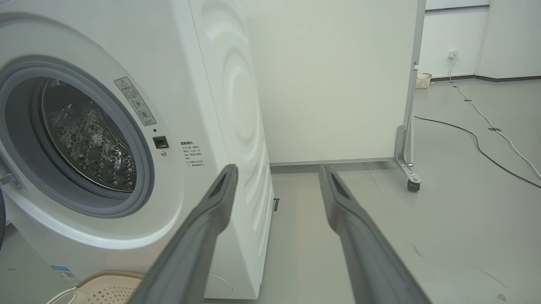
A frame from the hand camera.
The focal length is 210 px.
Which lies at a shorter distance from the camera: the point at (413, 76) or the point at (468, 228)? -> The point at (468, 228)
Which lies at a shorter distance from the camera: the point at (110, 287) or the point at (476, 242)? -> The point at (110, 287)
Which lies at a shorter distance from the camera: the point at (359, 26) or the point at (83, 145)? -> The point at (83, 145)
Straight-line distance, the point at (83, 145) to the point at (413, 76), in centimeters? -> 108.3 cm
